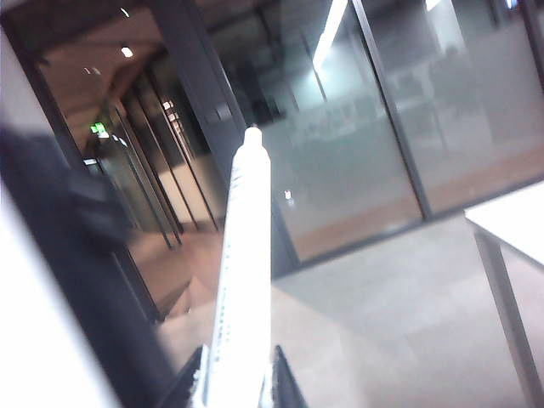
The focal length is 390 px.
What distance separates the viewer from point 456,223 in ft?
9.874

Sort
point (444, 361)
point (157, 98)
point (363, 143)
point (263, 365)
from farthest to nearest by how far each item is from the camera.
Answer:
point (157, 98) → point (363, 143) → point (444, 361) → point (263, 365)

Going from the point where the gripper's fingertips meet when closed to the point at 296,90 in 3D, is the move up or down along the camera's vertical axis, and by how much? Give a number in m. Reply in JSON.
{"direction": "up", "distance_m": 0.885}

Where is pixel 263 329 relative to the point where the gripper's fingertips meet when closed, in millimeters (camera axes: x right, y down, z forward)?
(5, -5, 3)

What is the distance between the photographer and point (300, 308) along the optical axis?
100.31 inches

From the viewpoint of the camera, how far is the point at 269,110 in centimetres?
293.5

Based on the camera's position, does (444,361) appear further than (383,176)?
No

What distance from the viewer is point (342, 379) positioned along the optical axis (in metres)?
1.755

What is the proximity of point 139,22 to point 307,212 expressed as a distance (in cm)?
183.2

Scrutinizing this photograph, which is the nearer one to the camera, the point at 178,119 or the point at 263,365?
the point at 263,365

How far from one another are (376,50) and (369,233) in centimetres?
139.7

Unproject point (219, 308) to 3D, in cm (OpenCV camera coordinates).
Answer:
(-1.5, 2.8, 10.3)

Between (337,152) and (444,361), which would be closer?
(444,361)

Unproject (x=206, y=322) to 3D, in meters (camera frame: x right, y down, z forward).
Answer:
(-0.510, 0.863, 2.791)

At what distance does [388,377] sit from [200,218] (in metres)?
2.558

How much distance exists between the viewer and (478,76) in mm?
2874

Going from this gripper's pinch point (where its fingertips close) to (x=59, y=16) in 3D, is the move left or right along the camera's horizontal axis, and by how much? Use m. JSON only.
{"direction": "left", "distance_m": 1.454}

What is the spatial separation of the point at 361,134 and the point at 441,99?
2.078ft

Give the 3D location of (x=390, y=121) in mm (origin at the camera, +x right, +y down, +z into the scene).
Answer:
(871, -626, 2968)

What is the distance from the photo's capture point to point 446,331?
6.027 ft

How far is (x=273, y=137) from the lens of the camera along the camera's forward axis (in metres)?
2.973

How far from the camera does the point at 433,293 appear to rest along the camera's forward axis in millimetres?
2179

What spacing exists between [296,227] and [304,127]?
2.609 feet

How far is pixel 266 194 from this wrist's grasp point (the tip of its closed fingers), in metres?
0.052

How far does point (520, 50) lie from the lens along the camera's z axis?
282.9 cm

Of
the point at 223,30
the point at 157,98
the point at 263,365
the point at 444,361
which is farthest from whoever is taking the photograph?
the point at 157,98

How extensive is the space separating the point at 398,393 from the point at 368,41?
2.319 m
